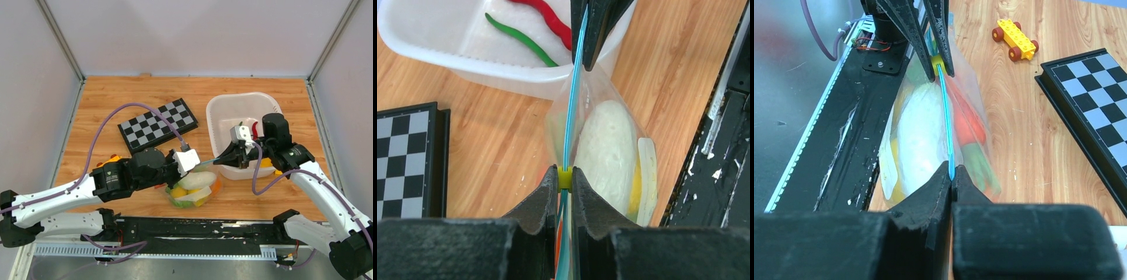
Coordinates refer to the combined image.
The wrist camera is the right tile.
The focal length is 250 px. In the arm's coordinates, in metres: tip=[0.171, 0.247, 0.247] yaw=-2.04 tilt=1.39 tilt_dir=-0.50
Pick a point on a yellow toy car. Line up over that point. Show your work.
Yellow toy car: pixel (1015, 39)
Going straight down, the gripper lands at: (938, 232)
Gap right in the picture ≈ 0.139 m
Gap up in the picture ≈ 0.372 m
Picture right, in the arm's axes = (cos(yaw), sin(yaw)) = (cos(-2.04), sin(-2.04)) = (-0.452, -0.892)
Picture up, in the arm's axes = (-sin(yaw), cos(yaw)) = (0.892, -0.452)
Move = gap right × picture right + gap up × picture up = 0.139 × (-0.452, -0.892) + 0.372 × (0.892, -0.452) = (0.269, -0.292) m
Target = tip + move = (0.171, 0.247) + (0.269, -0.292) = (0.440, -0.045) m
Distance to move = √(0.269² + (-0.292)²) = 0.397 m
Lined up before moving (within 0.02 m)? 0.397 ≥ 0.02, so no
